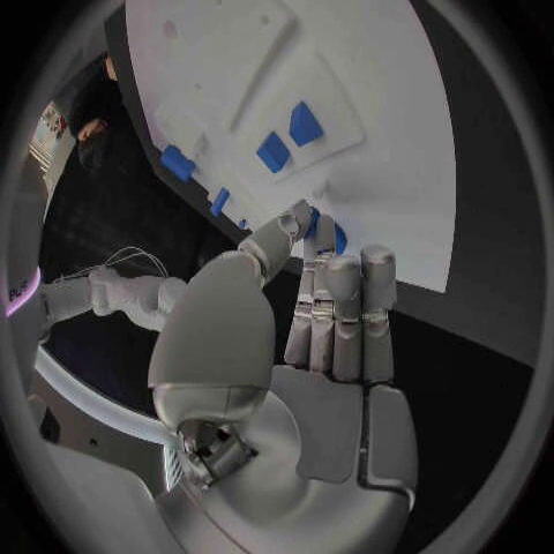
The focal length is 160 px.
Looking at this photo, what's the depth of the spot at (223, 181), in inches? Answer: 8.4 in
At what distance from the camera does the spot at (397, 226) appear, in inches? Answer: 4.5 in
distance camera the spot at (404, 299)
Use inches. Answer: 8.9 in
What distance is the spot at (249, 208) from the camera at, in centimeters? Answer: 25.4 cm
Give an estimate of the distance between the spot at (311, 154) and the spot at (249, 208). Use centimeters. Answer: 16.7 cm
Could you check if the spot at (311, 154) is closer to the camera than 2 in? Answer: nope
